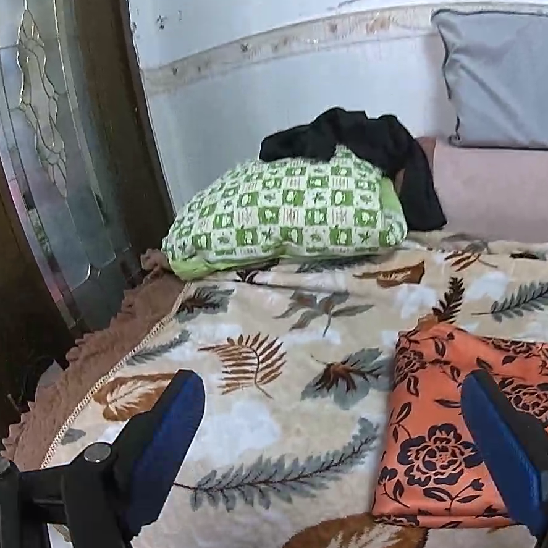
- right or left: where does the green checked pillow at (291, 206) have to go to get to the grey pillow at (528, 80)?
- Right.
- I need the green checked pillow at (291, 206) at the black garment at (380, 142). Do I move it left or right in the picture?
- Right.
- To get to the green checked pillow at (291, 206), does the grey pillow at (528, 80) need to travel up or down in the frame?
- Down.
